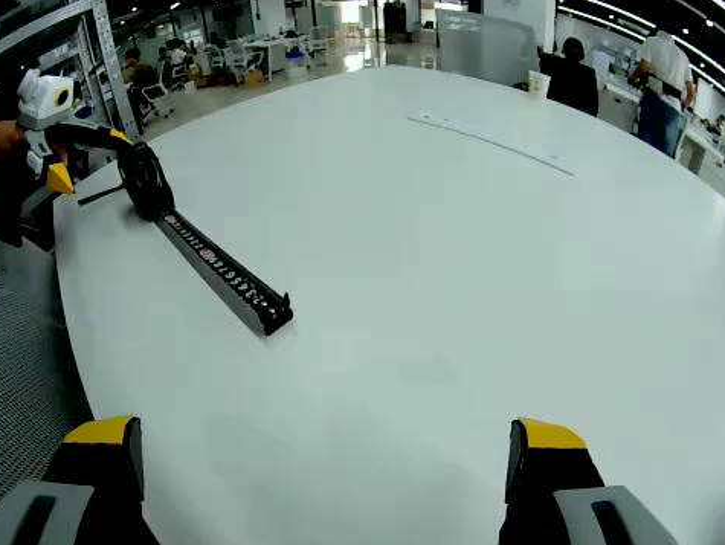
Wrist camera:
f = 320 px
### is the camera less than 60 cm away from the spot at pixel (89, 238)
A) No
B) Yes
B

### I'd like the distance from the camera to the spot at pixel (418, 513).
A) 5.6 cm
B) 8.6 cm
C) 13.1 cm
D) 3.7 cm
C

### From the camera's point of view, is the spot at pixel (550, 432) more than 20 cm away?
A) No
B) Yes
A

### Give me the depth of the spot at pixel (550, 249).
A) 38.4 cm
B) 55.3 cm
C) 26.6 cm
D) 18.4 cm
C

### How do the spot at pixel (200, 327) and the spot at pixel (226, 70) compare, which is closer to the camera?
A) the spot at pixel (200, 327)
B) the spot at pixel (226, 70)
A

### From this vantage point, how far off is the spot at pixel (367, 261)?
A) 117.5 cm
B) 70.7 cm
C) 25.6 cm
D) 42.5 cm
C

